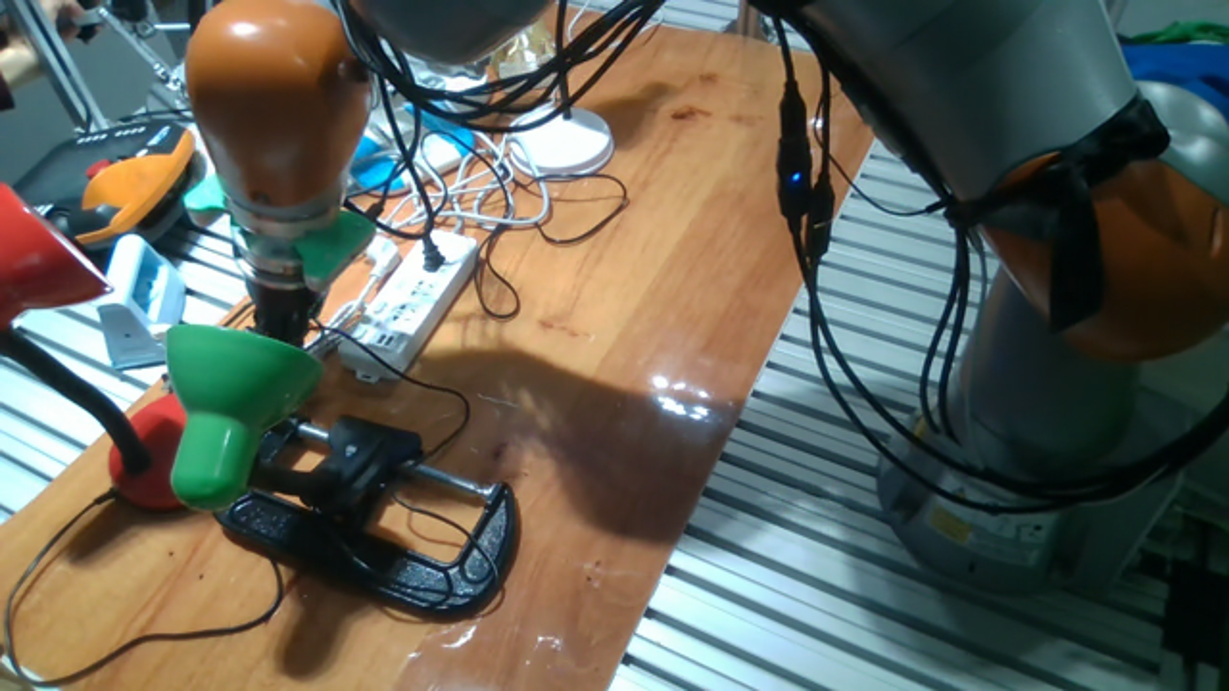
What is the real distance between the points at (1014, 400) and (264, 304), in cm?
66.0
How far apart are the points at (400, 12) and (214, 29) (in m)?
0.150
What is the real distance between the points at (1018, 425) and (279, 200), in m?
0.594
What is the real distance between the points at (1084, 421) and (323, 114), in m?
0.594
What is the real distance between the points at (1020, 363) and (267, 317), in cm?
66.6
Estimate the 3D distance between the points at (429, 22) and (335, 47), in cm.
11.9
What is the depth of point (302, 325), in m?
0.933
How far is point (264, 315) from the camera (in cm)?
85.4
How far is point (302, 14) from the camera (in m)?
0.619
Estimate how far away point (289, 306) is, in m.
0.837
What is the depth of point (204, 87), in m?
0.604
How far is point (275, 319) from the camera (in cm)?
85.8
